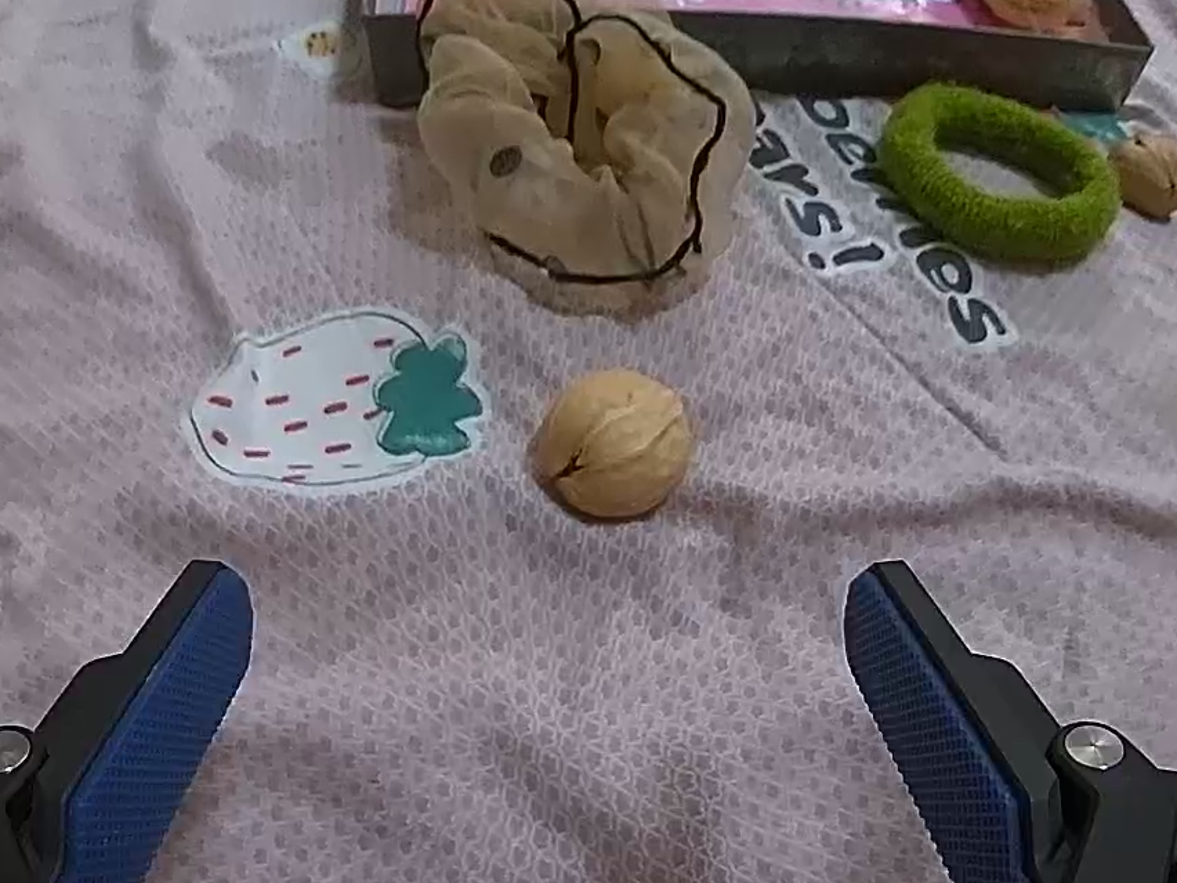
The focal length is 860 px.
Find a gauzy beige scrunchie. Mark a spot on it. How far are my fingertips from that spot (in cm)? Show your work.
Where the fingertips would meet: pixel (554, 562), depth ≈ 13.1 cm
Gauzy beige scrunchie: pixel (580, 130), depth ≈ 23.7 cm
Ahead = object depth - fingertip depth = 23.7 - 13.1 = 10.6 cm
Right of the fingertips ≈ 0.7 cm
Down from the fingertips ≈ -9.4 cm
Distance = √(ahead² + right² + down²) = √(10.6² + 0.7² + (-9.4)²) = 14.2 cm
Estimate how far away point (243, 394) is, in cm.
20.2
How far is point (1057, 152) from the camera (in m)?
0.245
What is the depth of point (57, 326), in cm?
21.1
